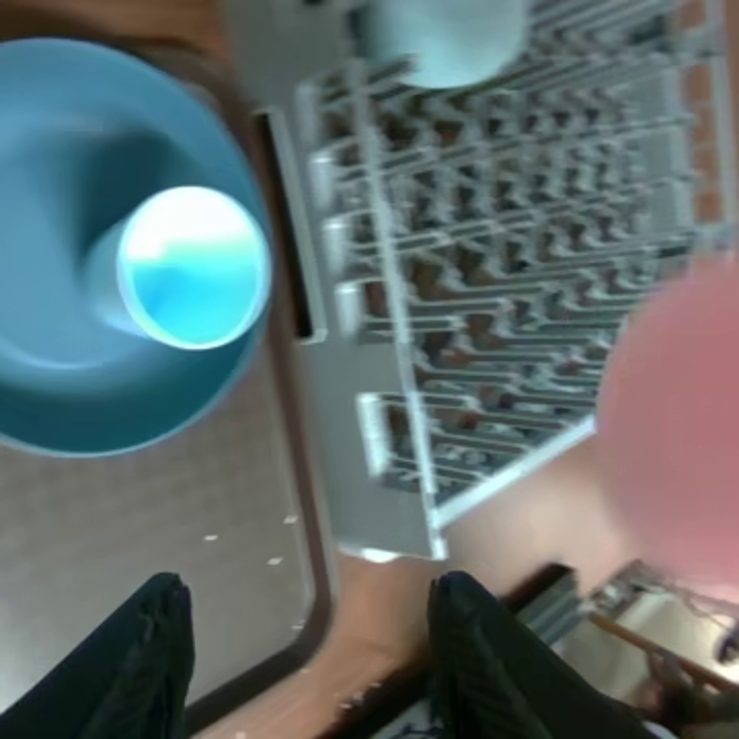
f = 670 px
**From the camera's view, does the blue plate at [46, 130] sit to the right or to the left of the light-blue cup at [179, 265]?**
left

**Considering only up and down in the image, which one takes the gripper toward the blue plate at [46, 130]?**
up

**Looking at this image, if the gripper moves 21 centimeters forward, will the fingertips travel beyond the blue plate at [46, 130]?**
No

